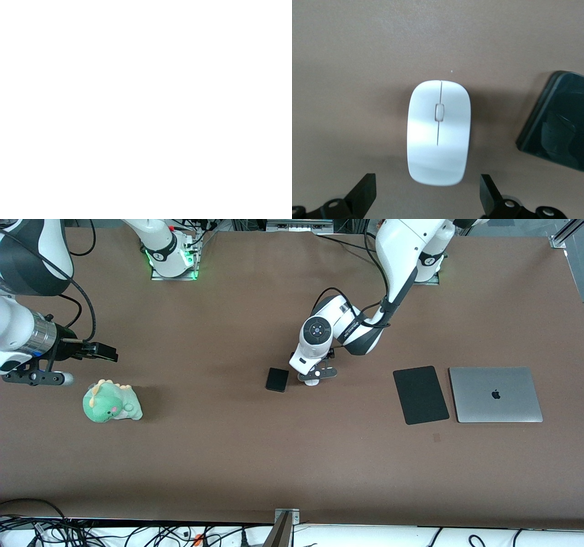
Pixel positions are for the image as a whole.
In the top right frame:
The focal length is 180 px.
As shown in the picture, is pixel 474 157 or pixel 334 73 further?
pixel 474 157

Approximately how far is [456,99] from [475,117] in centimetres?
3.4

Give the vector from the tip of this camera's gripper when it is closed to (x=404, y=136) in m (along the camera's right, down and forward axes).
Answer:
(-0.028, -0.035, 0.028)

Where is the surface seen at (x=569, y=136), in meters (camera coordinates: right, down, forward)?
(0.130, 0.025, 0.175)

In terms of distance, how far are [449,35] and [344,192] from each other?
0.217 metres

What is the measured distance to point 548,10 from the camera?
6.00 inches

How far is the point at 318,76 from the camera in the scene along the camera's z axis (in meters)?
0.175

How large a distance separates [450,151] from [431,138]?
24 mm

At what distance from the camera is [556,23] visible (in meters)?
0.155

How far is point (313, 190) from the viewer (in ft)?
0.706

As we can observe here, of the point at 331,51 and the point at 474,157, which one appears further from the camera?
the point at 474,157

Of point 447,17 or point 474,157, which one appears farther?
point 474,157

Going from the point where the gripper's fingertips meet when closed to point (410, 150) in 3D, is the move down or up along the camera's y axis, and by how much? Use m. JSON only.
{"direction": "up", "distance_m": 0.023}

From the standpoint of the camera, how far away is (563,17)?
154 millimetres

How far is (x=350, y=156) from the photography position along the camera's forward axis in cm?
20.0

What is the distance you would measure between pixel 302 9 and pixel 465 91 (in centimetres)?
16.5

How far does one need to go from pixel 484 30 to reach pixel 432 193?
7.33 inches

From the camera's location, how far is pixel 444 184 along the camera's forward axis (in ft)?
0.638

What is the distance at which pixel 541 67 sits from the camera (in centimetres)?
16.7

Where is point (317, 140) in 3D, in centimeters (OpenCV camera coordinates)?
(-13.6, 3.2, 19.5)

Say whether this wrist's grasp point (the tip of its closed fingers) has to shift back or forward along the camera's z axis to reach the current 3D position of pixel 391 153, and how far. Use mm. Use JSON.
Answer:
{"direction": "forward", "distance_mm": 34}

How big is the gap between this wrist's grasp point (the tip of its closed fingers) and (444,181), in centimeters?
3.5

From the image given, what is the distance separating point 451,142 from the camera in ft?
0.558

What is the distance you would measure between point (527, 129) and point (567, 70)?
0.218 feet

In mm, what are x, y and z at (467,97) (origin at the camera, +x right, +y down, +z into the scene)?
(26, -13, 167)
